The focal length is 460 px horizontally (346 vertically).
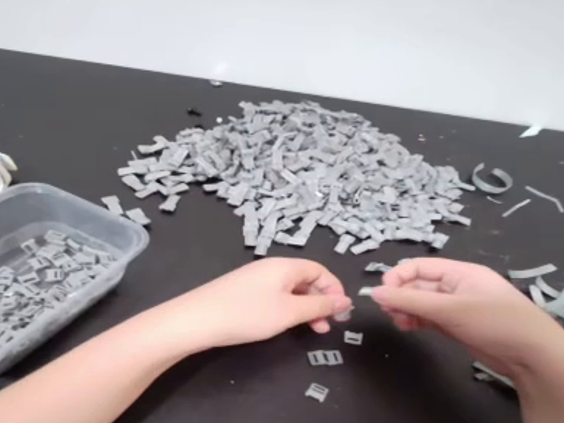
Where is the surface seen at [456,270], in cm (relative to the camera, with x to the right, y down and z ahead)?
(11.3, 5.1, 29.6)

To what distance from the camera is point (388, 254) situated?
0.410 m

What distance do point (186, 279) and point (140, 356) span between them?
138 mm

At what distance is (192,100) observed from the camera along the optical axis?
553 millimetres

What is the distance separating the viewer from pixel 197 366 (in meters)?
0.296

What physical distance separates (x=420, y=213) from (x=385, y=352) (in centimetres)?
19.0

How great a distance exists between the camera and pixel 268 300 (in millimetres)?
255

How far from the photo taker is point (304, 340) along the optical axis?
1.063 feet

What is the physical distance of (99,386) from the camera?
0.689 ft

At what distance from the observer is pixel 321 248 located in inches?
15.76

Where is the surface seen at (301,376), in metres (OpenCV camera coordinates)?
(0.013, 0.151, 0.299)

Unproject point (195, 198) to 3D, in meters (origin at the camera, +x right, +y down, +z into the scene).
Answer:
(-0.079, -0.014, 0.428)

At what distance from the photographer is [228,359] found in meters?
0.303

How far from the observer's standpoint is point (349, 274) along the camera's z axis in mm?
382
